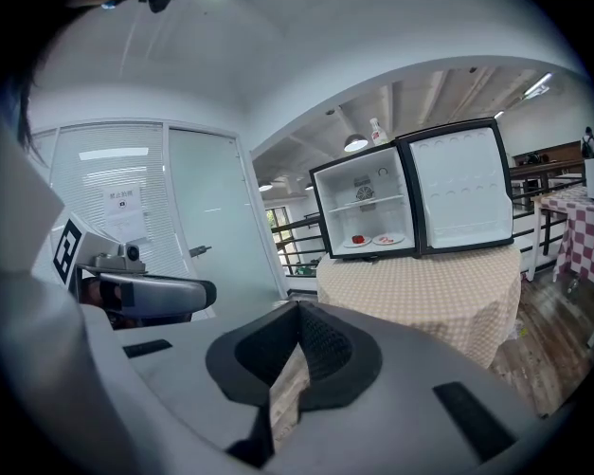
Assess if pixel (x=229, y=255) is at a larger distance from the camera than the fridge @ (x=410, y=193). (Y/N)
Y.

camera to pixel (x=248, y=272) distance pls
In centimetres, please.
163.5 cm.

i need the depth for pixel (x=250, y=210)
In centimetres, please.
177.2 cm.

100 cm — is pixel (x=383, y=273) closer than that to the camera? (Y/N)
Y.

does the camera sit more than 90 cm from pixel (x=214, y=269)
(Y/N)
Y.

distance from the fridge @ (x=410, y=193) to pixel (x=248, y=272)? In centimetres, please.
166.2 cm.

